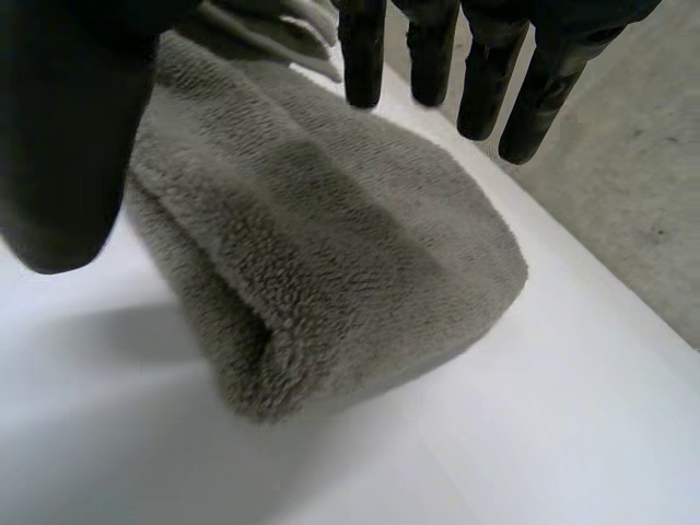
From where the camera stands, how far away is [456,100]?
28.59 inches

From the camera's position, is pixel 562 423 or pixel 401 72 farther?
pixel 401 72

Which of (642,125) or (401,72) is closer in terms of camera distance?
(642,125)

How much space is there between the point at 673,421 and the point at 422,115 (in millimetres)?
504

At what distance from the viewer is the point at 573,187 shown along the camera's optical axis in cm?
62.3

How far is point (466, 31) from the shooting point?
0.705 m

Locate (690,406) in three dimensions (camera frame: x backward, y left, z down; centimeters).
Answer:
(-43.4, -35.0, 15.0)

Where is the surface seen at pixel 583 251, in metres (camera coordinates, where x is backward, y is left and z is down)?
(-0.606, -0.335, -0.011)

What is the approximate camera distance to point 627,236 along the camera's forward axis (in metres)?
0.585

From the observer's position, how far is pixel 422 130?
0.619 meters

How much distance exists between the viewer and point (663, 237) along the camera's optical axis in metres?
0.559

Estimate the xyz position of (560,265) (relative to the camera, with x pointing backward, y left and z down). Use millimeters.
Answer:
(-527, -263, 8)

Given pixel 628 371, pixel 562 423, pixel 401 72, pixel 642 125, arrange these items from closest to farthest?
pixel 562 423
pixel 628 371
pixel 642 125
pixel 401 72

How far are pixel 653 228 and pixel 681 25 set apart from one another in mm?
250

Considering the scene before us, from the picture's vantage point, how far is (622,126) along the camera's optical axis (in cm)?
57.7

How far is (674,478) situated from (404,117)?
19.76 inches

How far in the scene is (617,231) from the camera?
23.31 inches

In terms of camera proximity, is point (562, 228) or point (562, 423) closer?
point (562, 423)

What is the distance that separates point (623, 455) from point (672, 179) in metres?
0.391

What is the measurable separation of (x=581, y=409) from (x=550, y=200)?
1.268ft

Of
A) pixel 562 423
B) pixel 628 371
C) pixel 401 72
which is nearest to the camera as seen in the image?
pixel 562 423

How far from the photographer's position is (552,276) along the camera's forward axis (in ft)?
1.613

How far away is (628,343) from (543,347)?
0.160 m
